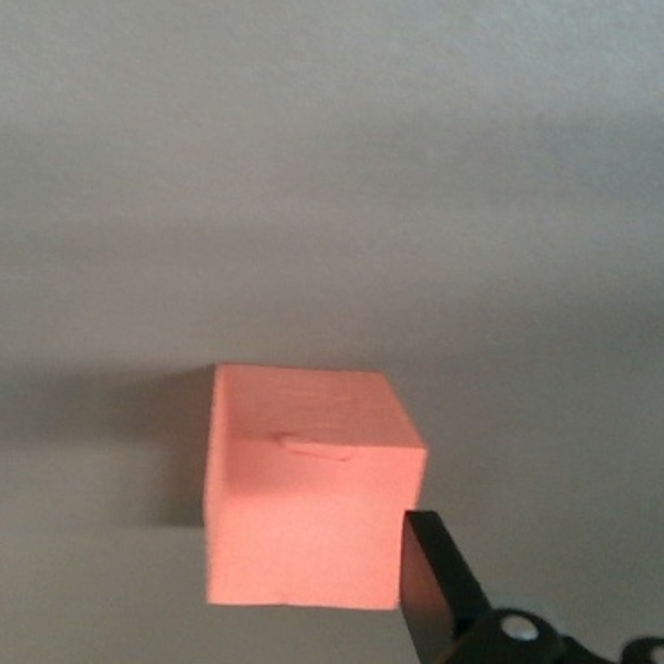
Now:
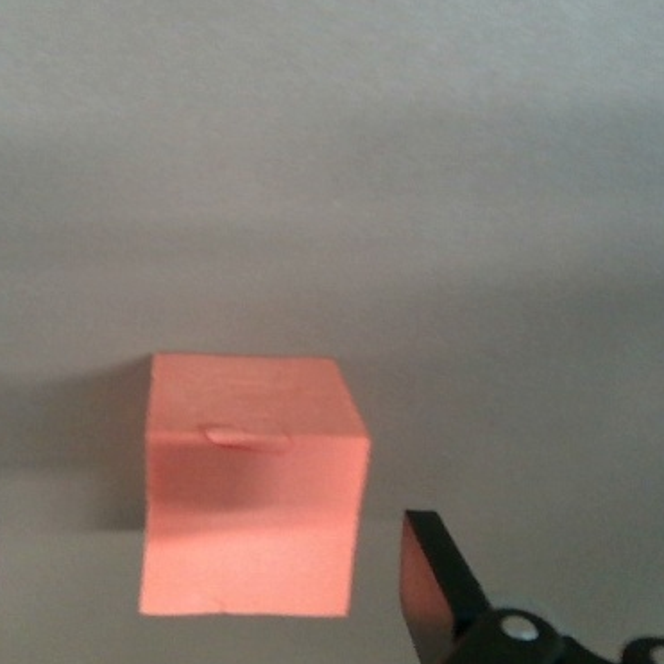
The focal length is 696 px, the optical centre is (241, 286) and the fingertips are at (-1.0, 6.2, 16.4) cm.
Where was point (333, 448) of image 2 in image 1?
[393, 457]
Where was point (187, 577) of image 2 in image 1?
[254, 571]
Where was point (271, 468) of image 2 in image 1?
[335, 474]
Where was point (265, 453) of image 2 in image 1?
[330, 461]
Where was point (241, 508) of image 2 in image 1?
[306, 510]
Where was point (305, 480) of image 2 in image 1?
[366, 486]
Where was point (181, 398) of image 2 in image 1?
[248, 407]
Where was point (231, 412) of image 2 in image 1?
[297, 421]
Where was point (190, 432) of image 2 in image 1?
[263, 439]
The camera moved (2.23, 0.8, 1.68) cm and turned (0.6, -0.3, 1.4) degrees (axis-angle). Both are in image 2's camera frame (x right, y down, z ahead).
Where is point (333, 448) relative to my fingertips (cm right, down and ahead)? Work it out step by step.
In image 1: (393, 457)
Lens distortion: small
Corrected for the turn = (393, 457) rotated by (-0.6, 0.3, -1.4) degrees = (401, 461)
Parallax in x = 401 - 333 = 68 px
Pixels from centre = 401 - 241 = 160 px
Depth = (focal length · move right - pixels from centre · move ahead) / parallax = (696 · 2.23 - 160 · 1.68) / 68 = (1552.08 - 268.8) / 68 = 1283.28 / 68 = 18.9 cm
Right of the camera = (x - centre x) · depth / focal length = (333 - 241) · 18.9 / 696 = 2.5 cm
Down from the camera = (y - centre y) · depth / focal length = (448 - 286) · 18.9 / 696 = 4.4 cm
Offset = (right, down, depth) - fingertips = (2.5, 4.4, 18.9) - (-1.0, 6.2, 16.4) = (3.5, -1.8, 2.5) cm
Is that point where the fingertips would close? no
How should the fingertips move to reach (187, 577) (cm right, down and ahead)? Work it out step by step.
In image 1: (254, 571)
Lens distortion: small
Corrected for the turn = (254, 571) rotated by (-0.6, 0.3, -1.4) degrees = (265, 579)
Parallax in x = 265 - 187 = 78 px
Pixels from centre = 265 - 241 = 24 px
Depth = (focal length · move right - pixels from centre · move ahead) / parallax = (696 · 2.23 - 24 · 1.68) / 78 = (1552.08 - 40.32) / 78 = 1511.76 / 78 = 19.4 cm
Right of the camera = (x - centre x) · depth / focal length = (187 - 241) · 19.4 / 696 = -1.5 cm
Down from the camera = (y - centre y) · depth / focal length = (577 - 286) · 19.4 / 696 = 8.1 cm
Offset = (right, down, depth) - fingertips = (-1.5, 8.1, 19.4) - (-1.0, 6.2, 16.4) = (-0.5, 1.9, 3.0) cm
Is that point where the fingertips would close? no
